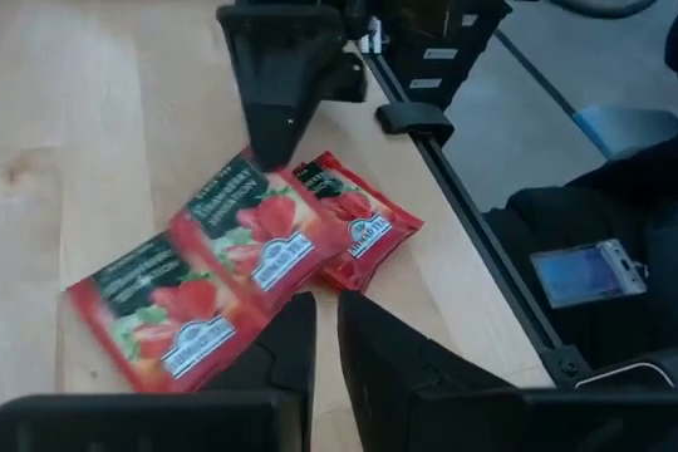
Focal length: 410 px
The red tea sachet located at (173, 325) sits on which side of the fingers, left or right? left
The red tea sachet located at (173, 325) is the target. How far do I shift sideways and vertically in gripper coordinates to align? 6.1 cm to the left; 4.9 cm down
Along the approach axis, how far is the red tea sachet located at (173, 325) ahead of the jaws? around 6.2 cm
